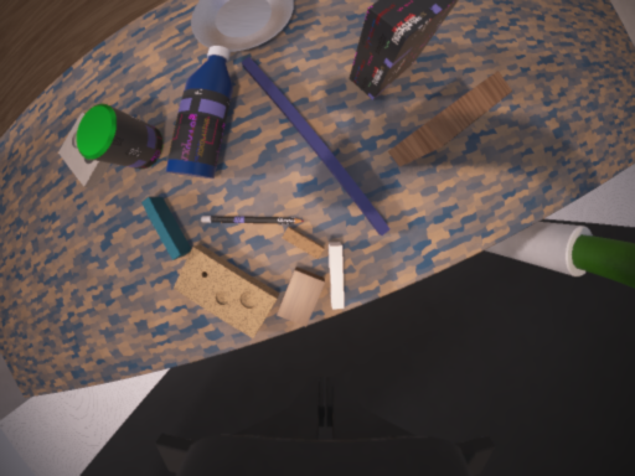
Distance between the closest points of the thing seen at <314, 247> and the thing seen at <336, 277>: 0.6 centimeters
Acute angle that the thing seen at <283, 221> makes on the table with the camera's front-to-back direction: 84°
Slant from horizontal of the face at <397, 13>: 0°
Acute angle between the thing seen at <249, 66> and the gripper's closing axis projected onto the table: 52°
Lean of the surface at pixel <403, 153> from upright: 0°
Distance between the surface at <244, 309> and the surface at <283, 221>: 12.5 centimeters
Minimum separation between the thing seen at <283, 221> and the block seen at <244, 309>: 3.1 centimeters
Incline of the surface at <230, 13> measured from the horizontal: 0°
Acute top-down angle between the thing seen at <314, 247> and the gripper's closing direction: 31°
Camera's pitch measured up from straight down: 6°
